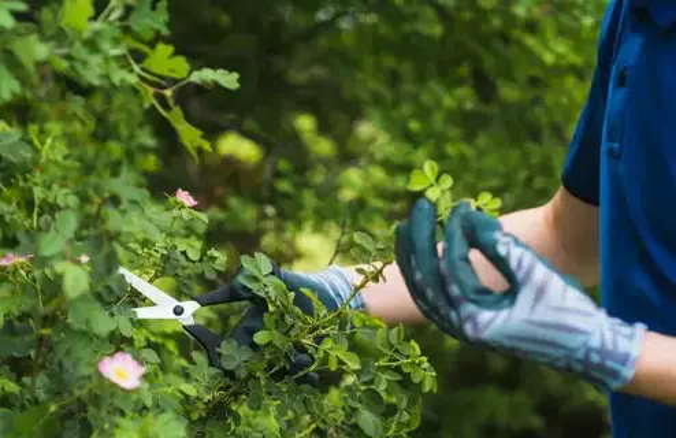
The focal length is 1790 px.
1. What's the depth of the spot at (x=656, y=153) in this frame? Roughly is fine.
1.55 metres.
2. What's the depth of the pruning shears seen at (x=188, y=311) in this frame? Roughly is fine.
1.64 metres.
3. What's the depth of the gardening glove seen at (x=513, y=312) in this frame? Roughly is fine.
1.38 metres.
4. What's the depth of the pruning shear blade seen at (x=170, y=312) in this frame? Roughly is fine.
1.61 metres.
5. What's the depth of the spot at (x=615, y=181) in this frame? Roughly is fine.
1.61 metres.
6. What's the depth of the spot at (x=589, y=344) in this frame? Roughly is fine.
1.40 metres.
